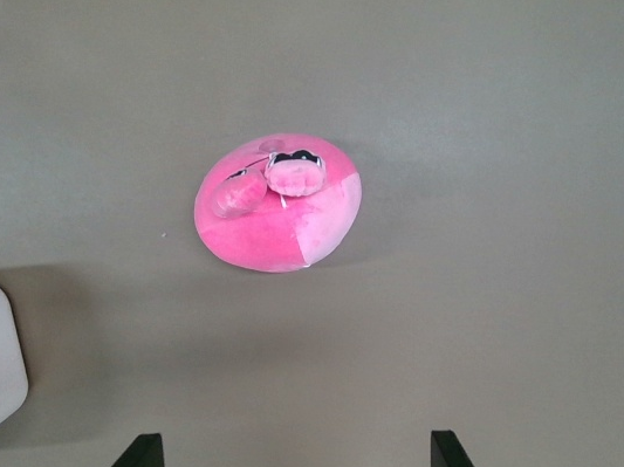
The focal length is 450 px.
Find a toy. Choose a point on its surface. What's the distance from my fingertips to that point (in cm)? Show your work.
Where the fingertips would meet: at (298, 440), depth ≈ 16.4 cm
Toy: at (276, 204), depth ≈ 43.9 cm
Forward = object depth − fingertip depth = 43.9 − 16.4 = 27.5 cm
Right of the fingertips ≈ -3.9 cm
Down from the fingertips ≈ -12.9 cm
Distance = √(forward² + right² + down²) = √(27.5² + (-3.9)² + (-12.9)²) = 30.6 cm
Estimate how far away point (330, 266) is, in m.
0.60
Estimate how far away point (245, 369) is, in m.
0.62
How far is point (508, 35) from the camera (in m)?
0.55
